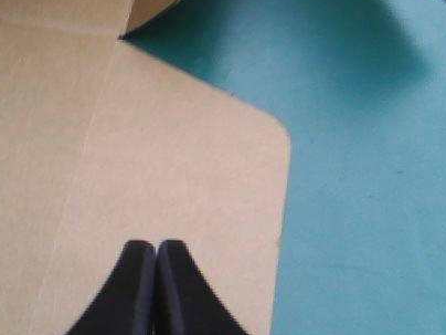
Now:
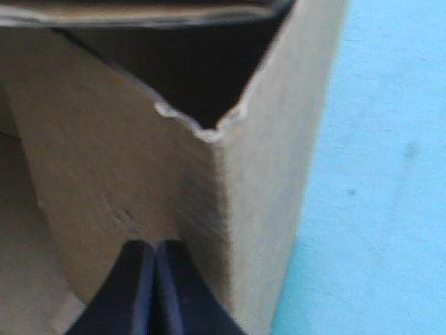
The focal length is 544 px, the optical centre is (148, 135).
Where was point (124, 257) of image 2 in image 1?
on the gripper
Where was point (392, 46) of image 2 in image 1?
out of view
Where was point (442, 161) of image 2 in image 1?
out of view
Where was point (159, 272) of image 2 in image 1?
on the gripper
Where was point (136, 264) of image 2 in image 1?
on the gripper
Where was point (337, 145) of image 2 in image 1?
out of view
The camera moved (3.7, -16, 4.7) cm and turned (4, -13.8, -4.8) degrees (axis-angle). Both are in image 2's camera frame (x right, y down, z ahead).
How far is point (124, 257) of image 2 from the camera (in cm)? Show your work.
Match in image 1: it moves with the camera, so can't triangulate
Depth by eye ≈ 10.8 cm
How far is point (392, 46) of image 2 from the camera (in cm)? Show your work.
Match in image 1: out of view, so can't triangulate
Depth by eye ≈ 31.2 cm
